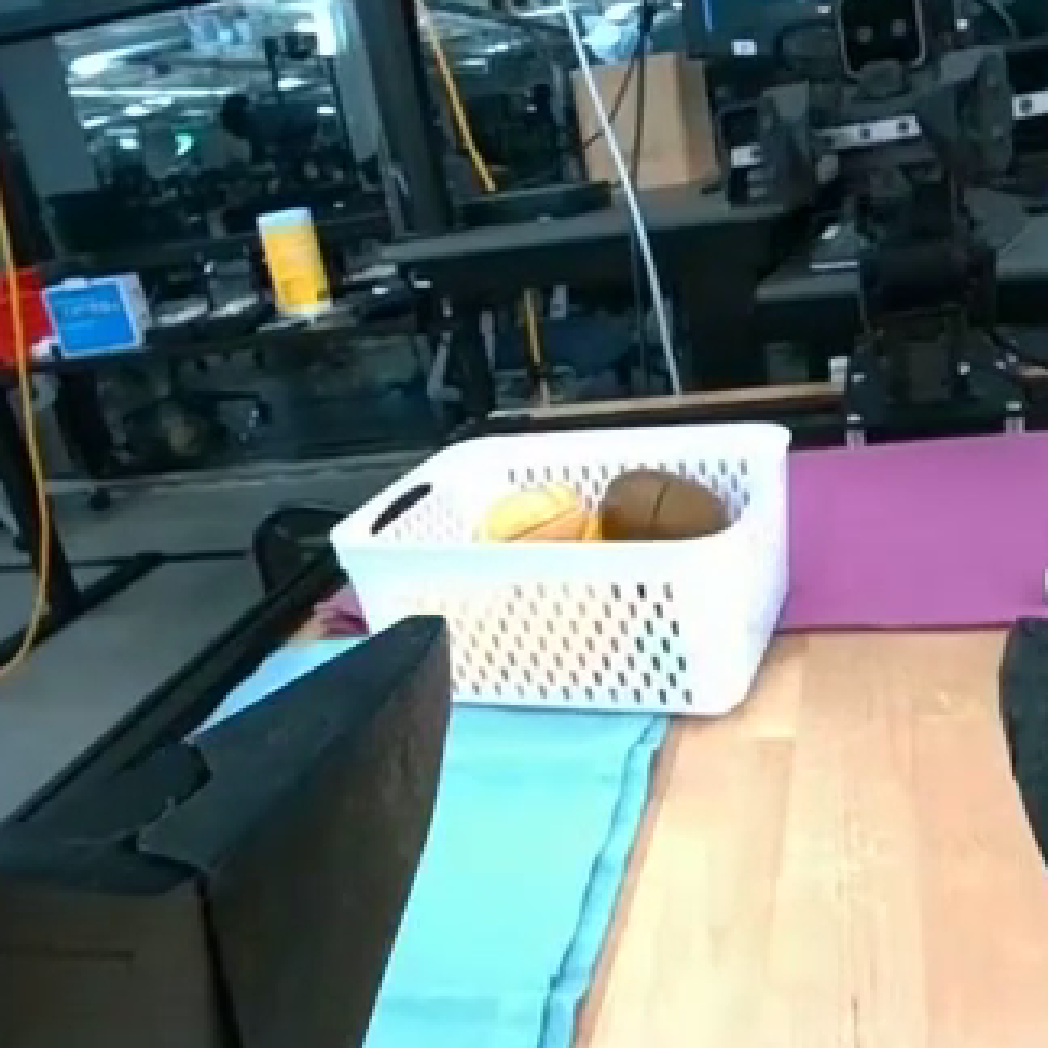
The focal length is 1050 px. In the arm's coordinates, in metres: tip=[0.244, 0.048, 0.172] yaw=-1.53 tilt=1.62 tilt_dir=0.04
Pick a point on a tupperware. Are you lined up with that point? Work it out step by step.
Tupperware: pixel (574, 574)
Spot straight below the gripper: below the image
Offset right in the image ≈ -0.051 m
Offset up in the image ≈ 0.293 m
Image right, in the arm's axes = (cos(yaw), sin(yaw)) = (cos(-1.53), sin(-1.53)) = (0.041, -0.999)
Image up, in the arm's axes = (-sin(yaw), cos(yaw)) = (0.999, 0.041)
Move = offset right * image right + offset up * image up = -0.051 * (0.041, -0.999) + 0.293 * (0.999, 0.041) = (0.291, 0.063) m
Target = tip + move = (0.244, 0.048) + (0.291, 0.063) = (0.535, 0.111) m
Distance to move = sqrt(0.291^2 + 0.063^2) = 0.298 m
Lined up (within 0.02 m)? 0.298 >= 0.02, so no
